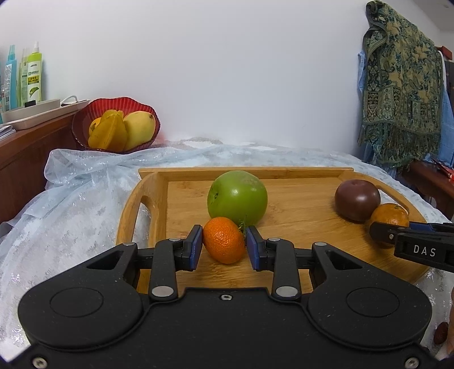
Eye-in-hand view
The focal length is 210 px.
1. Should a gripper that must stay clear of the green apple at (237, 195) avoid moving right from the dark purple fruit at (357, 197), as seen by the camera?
no
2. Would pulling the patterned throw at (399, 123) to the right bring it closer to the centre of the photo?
no
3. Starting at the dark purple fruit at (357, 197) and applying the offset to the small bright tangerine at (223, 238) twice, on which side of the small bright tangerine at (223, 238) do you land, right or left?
left
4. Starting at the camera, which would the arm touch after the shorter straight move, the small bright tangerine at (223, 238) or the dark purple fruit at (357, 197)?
the small bright tangerine
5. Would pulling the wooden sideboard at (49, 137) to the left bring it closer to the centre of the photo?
no
